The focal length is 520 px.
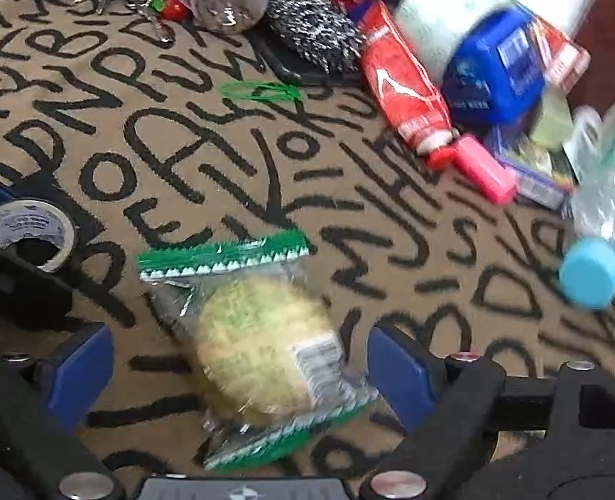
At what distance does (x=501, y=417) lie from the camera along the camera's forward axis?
8.7cm

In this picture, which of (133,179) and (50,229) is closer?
(50,229)

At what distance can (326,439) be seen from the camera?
0.174 metres

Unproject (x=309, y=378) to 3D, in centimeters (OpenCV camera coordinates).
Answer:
(0.1, 3.8, 15.5)

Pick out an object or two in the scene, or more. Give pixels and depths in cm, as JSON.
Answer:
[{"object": "snack packet", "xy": [265, 355], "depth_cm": 15.6}]

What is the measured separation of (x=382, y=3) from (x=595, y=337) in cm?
22.9

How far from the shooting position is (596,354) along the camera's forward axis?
0.234 meters

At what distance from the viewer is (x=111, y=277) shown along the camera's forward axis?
183mm

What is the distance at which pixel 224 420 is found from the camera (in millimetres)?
157

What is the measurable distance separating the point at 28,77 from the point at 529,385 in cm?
26.0

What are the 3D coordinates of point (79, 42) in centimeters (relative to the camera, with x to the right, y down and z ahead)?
(-13.0, -11.9, 26.9)

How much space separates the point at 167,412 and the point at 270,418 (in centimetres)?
3.6

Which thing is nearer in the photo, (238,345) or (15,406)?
(15,406)

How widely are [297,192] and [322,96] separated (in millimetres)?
87

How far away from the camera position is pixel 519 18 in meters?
0.288

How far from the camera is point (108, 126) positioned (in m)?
0.233

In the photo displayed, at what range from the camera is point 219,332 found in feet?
0.529

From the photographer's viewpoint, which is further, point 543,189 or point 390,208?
point 543,189
